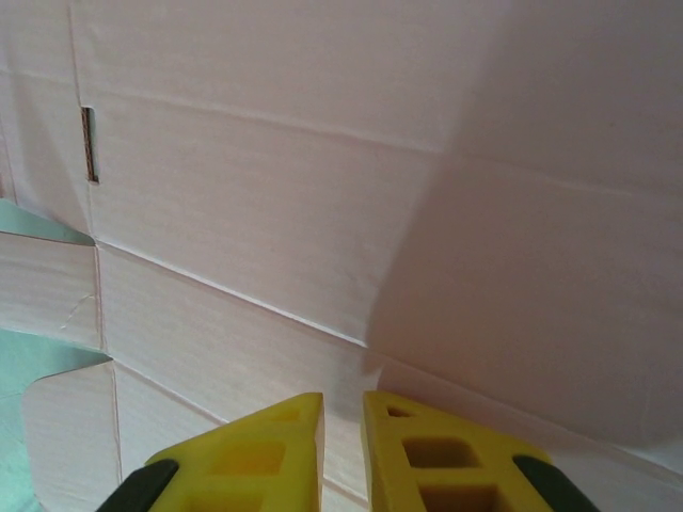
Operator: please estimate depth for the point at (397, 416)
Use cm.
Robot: 8.0 centimetres
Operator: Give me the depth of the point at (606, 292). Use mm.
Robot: 67 millimetres
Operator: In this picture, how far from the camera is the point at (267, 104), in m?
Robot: 0.087 metres
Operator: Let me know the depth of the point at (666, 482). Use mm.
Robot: 71 millimetres
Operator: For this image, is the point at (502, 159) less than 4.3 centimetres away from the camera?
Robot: no
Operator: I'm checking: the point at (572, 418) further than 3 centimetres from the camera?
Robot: yes
